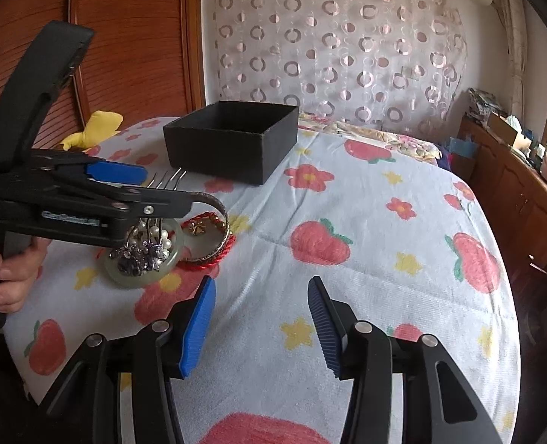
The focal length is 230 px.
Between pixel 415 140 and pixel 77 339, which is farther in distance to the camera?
pixel 415 140

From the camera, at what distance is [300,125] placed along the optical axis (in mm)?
1181

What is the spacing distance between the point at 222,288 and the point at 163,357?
0.287 feet

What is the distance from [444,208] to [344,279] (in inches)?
7.08

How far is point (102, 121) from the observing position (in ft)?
1.739

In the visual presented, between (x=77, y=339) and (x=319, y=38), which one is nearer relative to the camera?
(x=77, y=339)

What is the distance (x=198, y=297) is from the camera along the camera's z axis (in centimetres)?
9.4

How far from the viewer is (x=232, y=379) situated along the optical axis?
103mm

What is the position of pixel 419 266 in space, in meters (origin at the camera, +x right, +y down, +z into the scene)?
(0.121, 0.036, 0.163)

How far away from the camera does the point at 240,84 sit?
1.943 m

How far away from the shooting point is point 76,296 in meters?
0.126

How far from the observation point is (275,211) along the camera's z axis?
0.208m

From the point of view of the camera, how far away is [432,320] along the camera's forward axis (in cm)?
12.6

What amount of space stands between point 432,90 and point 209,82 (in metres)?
2.111

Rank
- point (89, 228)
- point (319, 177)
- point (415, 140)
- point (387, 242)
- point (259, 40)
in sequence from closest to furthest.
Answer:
1. point (89, 228)
2. point (387, 242)
3. point (319, 177)
4. point (415, 140)
5. point (259, 40)

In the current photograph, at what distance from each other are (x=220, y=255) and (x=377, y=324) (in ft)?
0.391

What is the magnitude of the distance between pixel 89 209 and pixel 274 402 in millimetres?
131

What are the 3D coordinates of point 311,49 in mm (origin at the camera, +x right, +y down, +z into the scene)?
(340, -1457, 1549)

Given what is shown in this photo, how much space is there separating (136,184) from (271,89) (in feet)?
6.854

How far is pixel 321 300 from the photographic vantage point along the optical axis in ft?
0.319

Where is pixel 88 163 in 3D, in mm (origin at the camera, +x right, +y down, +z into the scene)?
(-151, -49, 142)

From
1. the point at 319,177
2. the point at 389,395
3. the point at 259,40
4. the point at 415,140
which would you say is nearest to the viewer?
the point at 389,395
